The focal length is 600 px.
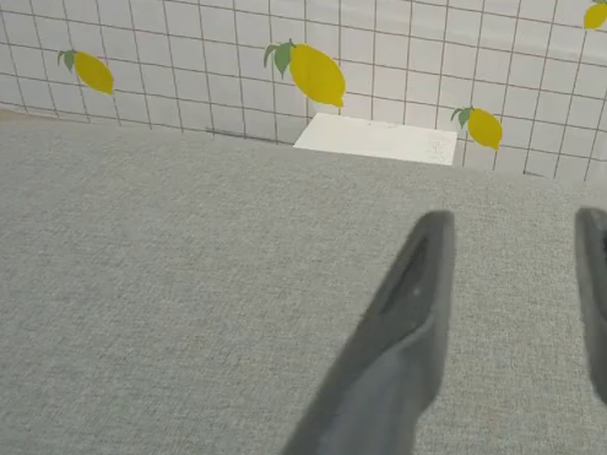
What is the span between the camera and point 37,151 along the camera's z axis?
444mm

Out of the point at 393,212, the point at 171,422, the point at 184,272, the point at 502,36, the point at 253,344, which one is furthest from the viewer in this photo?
the point at 502,36

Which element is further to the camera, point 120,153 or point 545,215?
point 120,153

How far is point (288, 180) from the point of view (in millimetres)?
393

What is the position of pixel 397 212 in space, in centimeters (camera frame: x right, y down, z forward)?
(5.4, -0.9, 35.7)

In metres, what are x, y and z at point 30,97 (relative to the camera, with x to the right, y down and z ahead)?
(-0.420, -0.210, 1.102)

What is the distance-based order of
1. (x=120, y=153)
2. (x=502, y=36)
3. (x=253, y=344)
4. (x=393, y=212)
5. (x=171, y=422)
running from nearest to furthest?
1. (x=171, y=422)
2. (x=253, y=344)
3. (x=393, y=212)
4. (x=120, y=153)
5. (x=502, y=36)

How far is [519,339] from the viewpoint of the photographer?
260 millimetres

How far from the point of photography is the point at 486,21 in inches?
31.33

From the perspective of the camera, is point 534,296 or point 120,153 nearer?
point 534,296

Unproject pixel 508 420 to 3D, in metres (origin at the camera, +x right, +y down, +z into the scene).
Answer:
(0.077, 0.075, 0.226)

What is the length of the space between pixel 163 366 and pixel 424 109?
71.2 centimetres

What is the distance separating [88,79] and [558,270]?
91.2 cm

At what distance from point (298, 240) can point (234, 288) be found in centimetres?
4.5

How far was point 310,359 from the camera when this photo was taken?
10.35 inches

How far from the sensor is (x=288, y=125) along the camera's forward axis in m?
0.988

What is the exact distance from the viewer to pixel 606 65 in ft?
2.537

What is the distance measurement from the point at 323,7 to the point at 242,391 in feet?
2.337

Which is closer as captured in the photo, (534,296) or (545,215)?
(534,296)

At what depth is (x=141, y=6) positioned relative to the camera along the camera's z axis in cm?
94.4

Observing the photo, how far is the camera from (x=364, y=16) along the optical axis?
84.8cm

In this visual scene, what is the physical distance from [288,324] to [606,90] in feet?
2.348

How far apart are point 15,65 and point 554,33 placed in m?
0.827
